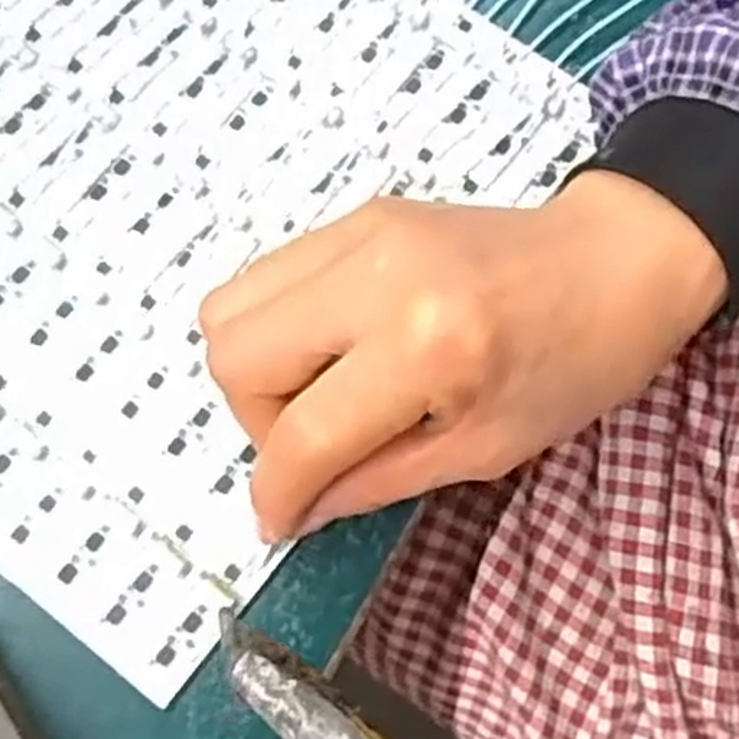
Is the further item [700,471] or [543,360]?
[700,471]

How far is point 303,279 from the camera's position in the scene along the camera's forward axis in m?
0.246

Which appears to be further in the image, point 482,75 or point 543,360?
point 482,75

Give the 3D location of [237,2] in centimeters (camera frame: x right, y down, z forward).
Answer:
(-4.4, -12.1, 33.3)

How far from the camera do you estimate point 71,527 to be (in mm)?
285

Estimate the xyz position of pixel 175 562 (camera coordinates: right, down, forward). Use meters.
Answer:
(-0.055, 0.055, 0.284)

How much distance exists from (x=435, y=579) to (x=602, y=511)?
0.066 metres

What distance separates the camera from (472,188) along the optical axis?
32.0 centimetres

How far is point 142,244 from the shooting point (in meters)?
0.309

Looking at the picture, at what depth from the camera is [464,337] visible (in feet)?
0.726

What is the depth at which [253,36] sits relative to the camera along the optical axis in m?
0.329

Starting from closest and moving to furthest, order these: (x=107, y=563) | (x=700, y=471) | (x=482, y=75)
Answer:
(x=107, y=563) → (x=482, y=75) → (x=700, y=471)

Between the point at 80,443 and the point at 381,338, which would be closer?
the point at 381,338

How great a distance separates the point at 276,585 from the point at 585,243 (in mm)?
128

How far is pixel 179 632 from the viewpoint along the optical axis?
279 mm

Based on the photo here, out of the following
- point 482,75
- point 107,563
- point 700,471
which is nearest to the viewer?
point 107,563

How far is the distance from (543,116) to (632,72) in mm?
33

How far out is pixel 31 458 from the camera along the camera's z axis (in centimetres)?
29.0

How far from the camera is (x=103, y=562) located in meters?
0.283

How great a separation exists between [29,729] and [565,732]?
0.192m

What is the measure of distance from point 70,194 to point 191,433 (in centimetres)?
8.6

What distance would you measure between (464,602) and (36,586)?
6.15 inches

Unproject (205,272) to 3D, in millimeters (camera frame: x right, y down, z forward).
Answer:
(-50, -30, 308)
